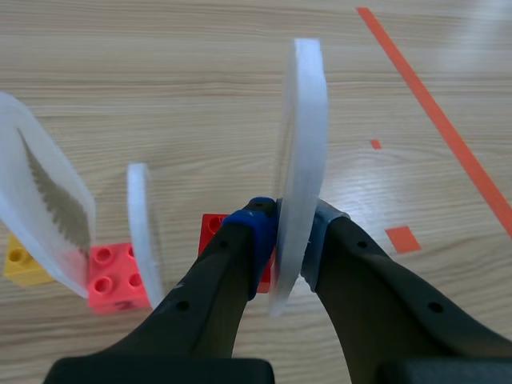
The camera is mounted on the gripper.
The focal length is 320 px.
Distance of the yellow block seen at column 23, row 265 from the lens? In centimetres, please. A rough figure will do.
Approx. 16 centimetres
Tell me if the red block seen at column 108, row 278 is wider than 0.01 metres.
Yes
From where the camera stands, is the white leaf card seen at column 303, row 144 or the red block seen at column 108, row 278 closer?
The white leaf card
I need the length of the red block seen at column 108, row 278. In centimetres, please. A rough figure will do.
Approx. 3 centimetres
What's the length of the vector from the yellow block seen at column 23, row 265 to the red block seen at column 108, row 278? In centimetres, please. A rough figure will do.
Approx. 5 centimetres
